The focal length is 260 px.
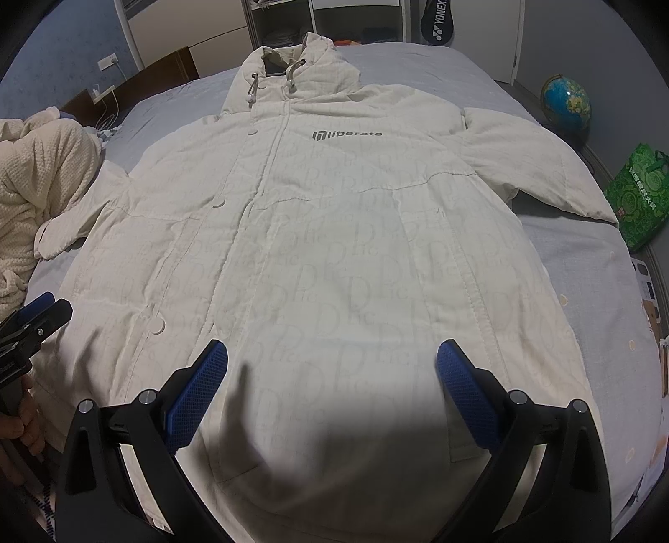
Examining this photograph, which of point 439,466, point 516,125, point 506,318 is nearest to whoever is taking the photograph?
point 439,466

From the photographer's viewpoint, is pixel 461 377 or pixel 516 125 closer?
pixel 461 377

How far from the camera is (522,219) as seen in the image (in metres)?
0.210

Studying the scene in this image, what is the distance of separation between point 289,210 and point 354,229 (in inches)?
2.60

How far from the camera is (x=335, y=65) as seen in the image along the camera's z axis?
1.073 feet

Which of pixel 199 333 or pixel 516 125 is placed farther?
pixel 516 125

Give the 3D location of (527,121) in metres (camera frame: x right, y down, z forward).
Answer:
(0.295, -0.228, 0.254)

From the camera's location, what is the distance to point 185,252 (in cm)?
21.2

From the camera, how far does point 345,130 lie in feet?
0.927

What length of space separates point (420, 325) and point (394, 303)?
2.0 centimetres

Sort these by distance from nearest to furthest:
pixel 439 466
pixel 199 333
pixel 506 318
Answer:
1. pixel 439 466
2. pixel 506 318
3. pixel 199 333

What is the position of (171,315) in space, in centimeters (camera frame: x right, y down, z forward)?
(-12.5, 3.4, 17.0)

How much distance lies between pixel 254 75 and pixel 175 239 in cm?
34.2

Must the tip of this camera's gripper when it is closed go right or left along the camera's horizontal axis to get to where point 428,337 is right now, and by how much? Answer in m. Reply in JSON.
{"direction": "right", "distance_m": 0.050}

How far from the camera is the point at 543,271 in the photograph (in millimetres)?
142

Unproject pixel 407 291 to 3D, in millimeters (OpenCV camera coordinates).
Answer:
(44, 12, 148)

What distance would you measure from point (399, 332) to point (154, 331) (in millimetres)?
177

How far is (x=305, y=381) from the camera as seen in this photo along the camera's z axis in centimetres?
12.5

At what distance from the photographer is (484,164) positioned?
0.691 ft

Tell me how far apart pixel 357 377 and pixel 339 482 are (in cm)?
5.6

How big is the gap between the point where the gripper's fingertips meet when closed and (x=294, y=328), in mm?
30

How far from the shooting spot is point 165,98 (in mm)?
750

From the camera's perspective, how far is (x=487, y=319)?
0.411 feet

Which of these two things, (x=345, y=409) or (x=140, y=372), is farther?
(x=140, y=372)

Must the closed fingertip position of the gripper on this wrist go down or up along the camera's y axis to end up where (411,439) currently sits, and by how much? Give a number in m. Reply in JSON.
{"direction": "down", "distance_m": 0.042}

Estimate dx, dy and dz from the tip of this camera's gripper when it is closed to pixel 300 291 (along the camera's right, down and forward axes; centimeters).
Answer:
(-2.2, -2.4, 3.4)

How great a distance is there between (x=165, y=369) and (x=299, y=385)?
3.92 inches
